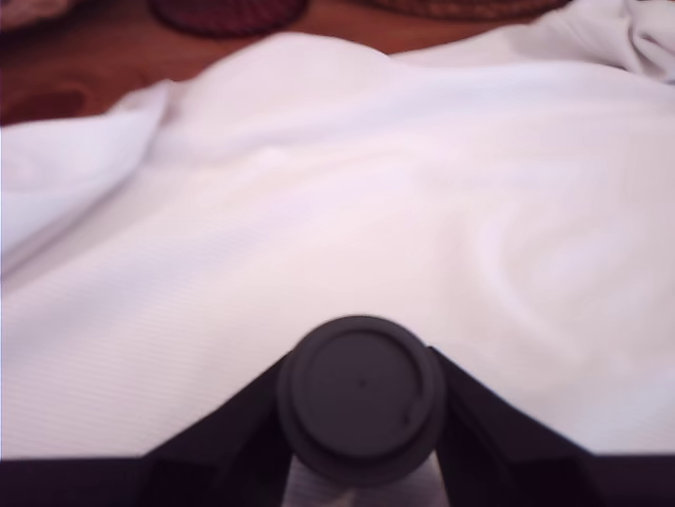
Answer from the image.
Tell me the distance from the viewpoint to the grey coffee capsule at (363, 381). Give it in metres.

0.088 m

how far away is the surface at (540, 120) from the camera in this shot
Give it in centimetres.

21.4 cm

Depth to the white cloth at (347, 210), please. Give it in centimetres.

17.2 cm

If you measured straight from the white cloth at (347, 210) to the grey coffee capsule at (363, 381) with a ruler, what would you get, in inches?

3.7 in

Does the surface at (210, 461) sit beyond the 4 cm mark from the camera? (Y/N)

Y

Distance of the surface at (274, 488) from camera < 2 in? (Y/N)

N

